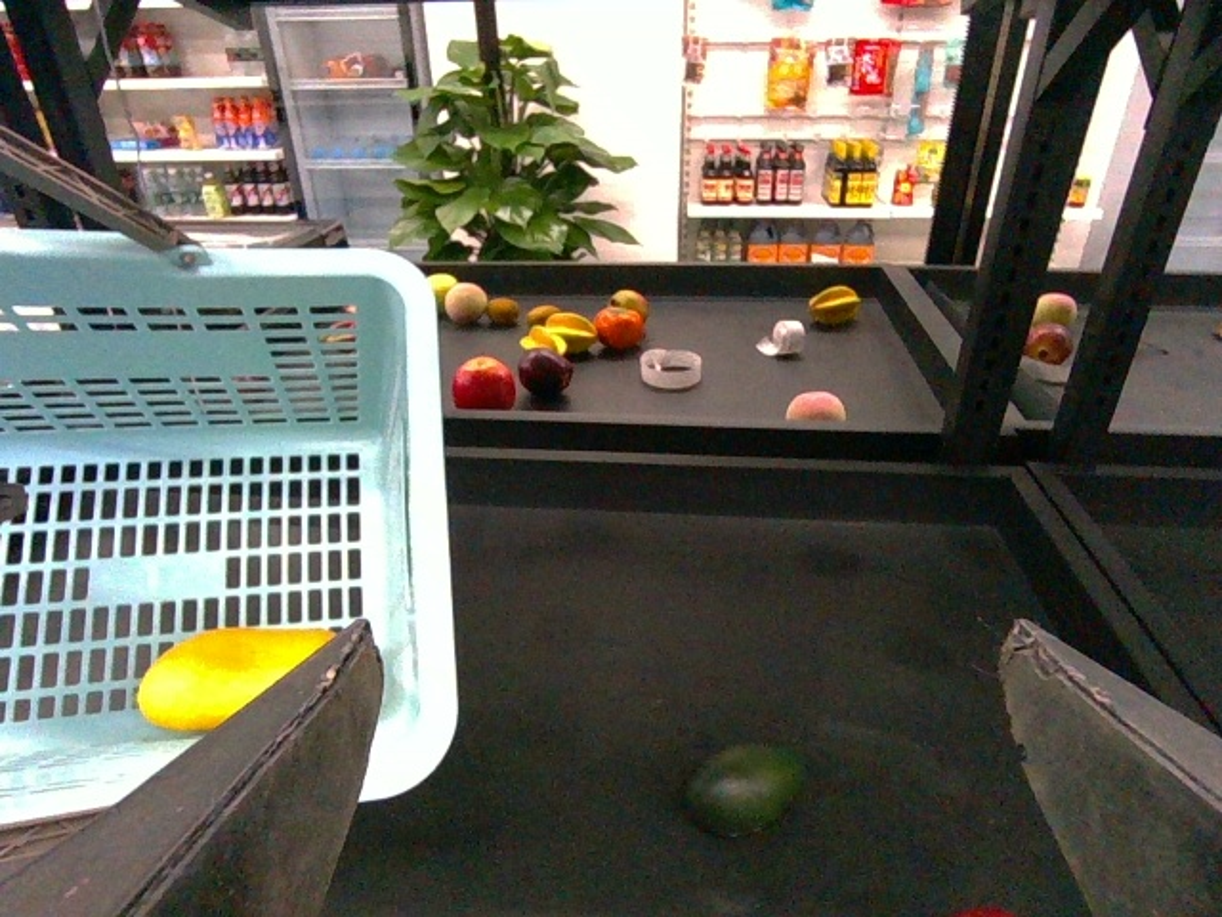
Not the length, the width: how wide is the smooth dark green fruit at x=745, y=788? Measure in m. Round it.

Roughly 0.08 meters

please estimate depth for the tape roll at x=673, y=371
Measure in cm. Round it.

Roughly 123 centimeters

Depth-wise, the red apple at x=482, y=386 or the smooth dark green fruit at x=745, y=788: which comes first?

The smooth dark green fruit

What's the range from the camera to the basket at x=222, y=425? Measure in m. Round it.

Roughly 0.54 meters

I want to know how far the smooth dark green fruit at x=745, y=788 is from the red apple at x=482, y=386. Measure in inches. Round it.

Roughly 29 inches

